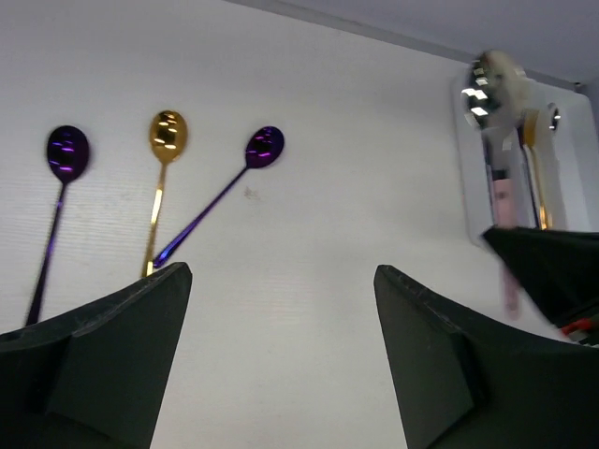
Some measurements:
Would turning the camera to the left make the gold spoon located at (169,126) drift toward the edge of the frame? Format: JSON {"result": "no"}
A person facing toward the camera: which side of the gold spoon located at (169,126) is the dark purple spoon located at (265,145) on for them, left or right? Format: JSON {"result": "left"}
